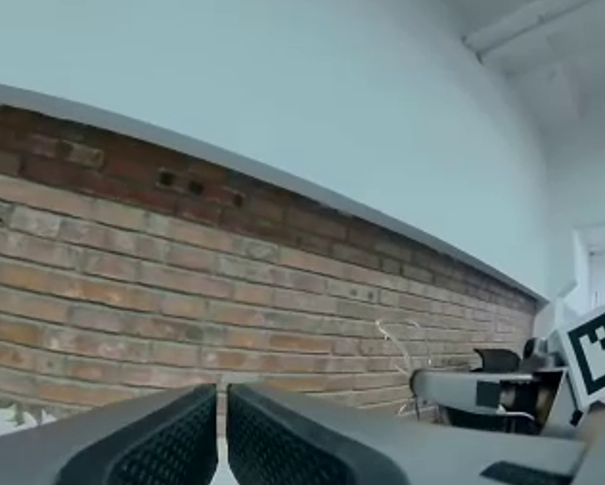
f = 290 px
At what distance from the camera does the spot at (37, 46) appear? 32.9 cm
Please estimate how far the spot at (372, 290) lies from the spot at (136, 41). 97.3 cm
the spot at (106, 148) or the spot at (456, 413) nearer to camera The spot at (456, 413)
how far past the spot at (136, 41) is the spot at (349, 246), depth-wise 49.9 cm
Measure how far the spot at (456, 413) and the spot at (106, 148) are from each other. 73.7 cm
